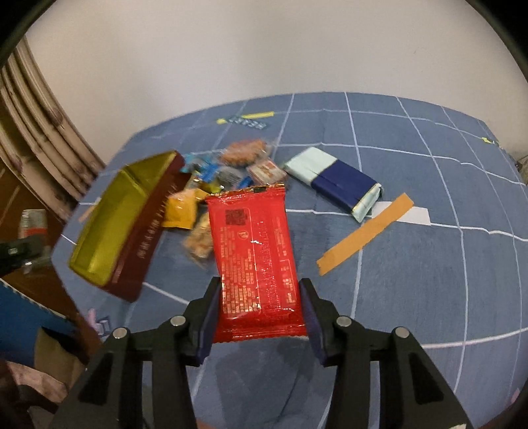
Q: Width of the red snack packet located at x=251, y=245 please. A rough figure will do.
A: The red snack packet located at x=251, y=245: about 48 millimetres.
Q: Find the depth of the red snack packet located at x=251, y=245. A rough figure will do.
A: It's 129 millimetres away.
